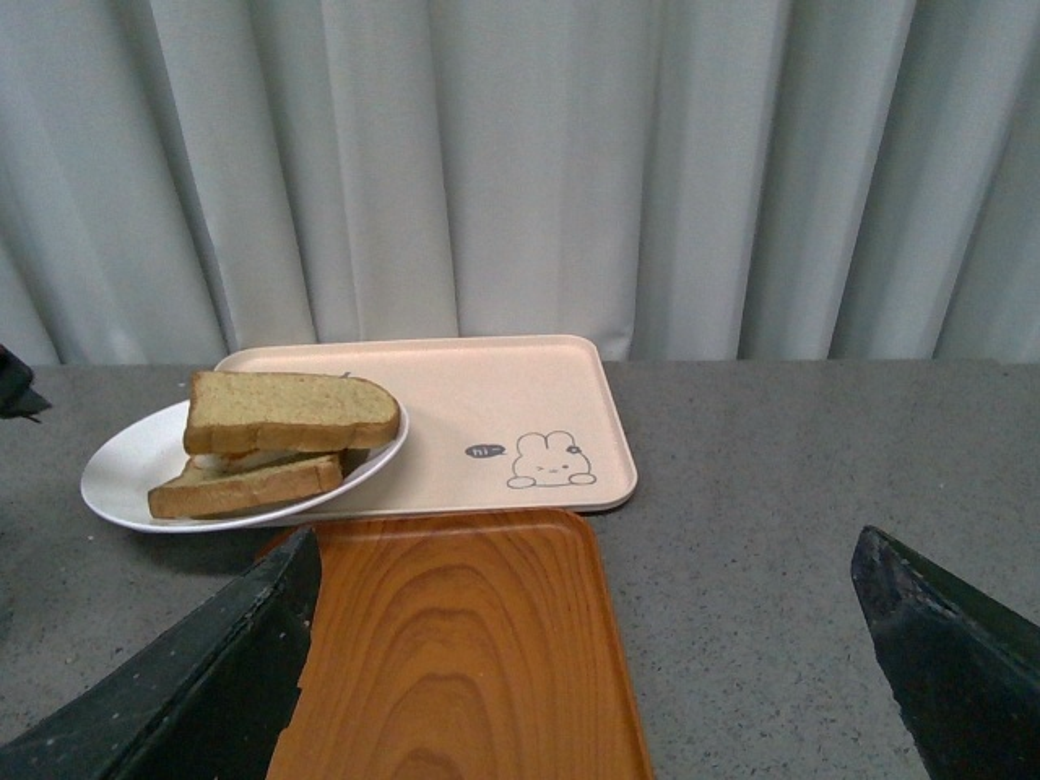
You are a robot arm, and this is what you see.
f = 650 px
Longest side of the slice at <239, 413> — how long? Answer: About 13.8 centimetres
